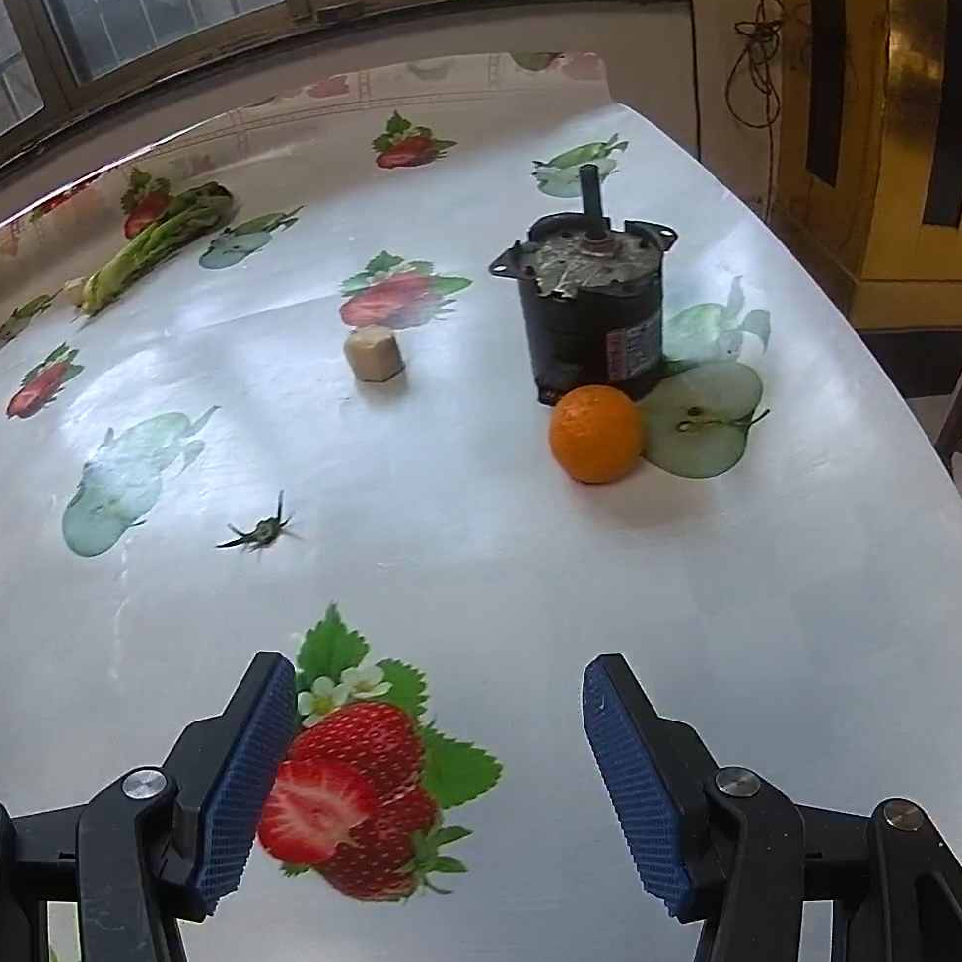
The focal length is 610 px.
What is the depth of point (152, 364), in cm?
33.9
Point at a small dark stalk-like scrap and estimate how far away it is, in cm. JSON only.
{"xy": [263, 532], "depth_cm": 23.1}
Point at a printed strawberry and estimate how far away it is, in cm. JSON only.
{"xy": [357, 801], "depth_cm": 16.0}
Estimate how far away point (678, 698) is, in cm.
16.0
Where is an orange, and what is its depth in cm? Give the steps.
Position in the image: (595, 434)
Endpoints: (597, 384), (597, 485)
Span in pixels = 485 - 384 = 101 px
True span: about 3.5 cm
Distance from the camera = focal length * true span / span in pixels = 610 * 3.5 / 101 = 21.1 cm
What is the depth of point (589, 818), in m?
0.14
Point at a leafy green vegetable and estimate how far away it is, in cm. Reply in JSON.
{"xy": [160, 244], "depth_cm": 44.3}
